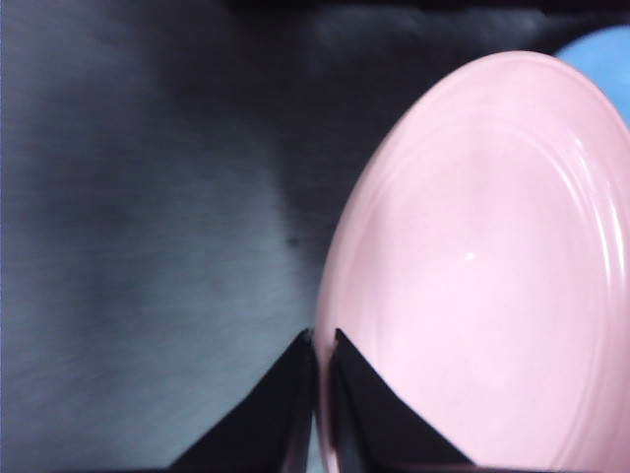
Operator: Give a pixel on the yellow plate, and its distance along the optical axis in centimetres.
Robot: I don't see the yellow plate anywhere in the frame.
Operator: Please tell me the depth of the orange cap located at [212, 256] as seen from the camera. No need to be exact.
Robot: I don't see an orange cap.
Operator: Locate the pink plate with one point.
Robot: [483, 277]
